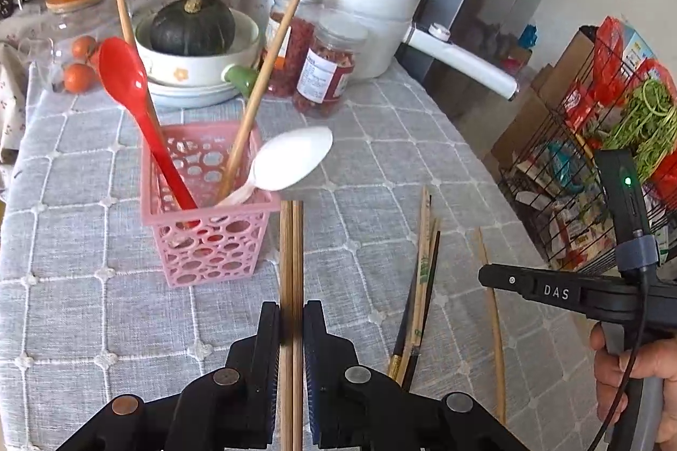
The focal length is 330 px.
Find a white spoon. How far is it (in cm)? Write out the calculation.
Location: (292, 159)
Endpoints: (262, 145), (284, 189)
Size in pixels = √((284 − 262)² + (189 − 145)²) = 49 px
Real size ≈ 2.8 cm
Distance from the camera = focal length × real size / size in pixels = 330 × 2.8 / 49 = 18.9 cm
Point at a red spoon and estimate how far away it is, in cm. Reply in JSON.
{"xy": [125, 75], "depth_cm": 15.9}
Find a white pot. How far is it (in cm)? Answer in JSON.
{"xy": [356, 11], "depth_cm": 34.8}
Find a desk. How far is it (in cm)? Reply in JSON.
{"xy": [88, 295], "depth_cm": 21.8}
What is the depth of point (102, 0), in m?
0.272
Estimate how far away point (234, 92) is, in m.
0.355
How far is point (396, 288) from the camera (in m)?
0.286
